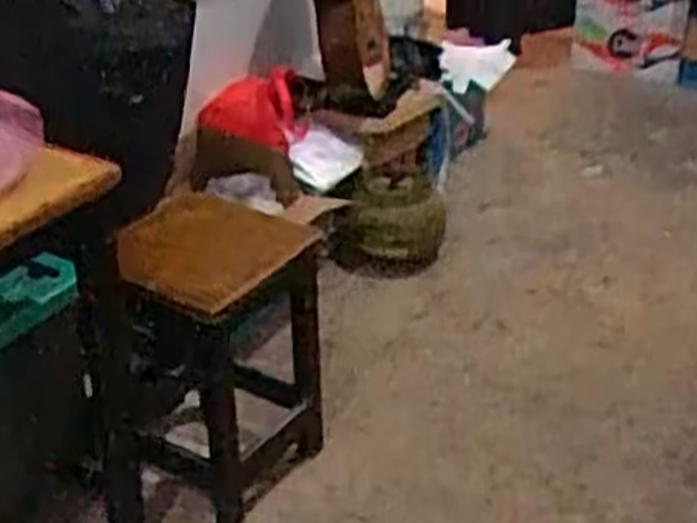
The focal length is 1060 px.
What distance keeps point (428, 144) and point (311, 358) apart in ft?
2.669

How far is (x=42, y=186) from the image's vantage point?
1345mm

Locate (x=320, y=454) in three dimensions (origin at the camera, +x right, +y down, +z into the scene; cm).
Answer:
(-5.2, 35.7, 196.2)

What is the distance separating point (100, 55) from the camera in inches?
69.97

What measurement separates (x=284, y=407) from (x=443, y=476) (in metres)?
0.343

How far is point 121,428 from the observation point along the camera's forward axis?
192.5 centimetres

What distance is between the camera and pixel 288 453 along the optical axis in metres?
1.880

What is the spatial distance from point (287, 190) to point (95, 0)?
69.1 centimetres

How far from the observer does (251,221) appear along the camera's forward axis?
1811 millimetres

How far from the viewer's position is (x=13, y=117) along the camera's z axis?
133.9cm

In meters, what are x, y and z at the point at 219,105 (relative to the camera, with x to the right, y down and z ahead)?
(-0.290, -0.351, 2.372)

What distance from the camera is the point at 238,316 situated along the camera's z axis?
6.190 feet

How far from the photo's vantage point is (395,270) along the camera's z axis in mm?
2594

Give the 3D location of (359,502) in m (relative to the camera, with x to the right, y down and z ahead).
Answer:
(0.018, 0.436, 1.924)

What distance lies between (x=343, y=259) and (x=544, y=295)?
1.668ft

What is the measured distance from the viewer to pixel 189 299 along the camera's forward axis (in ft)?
5.815

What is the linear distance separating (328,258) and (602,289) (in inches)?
25.96

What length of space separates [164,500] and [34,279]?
546 mm
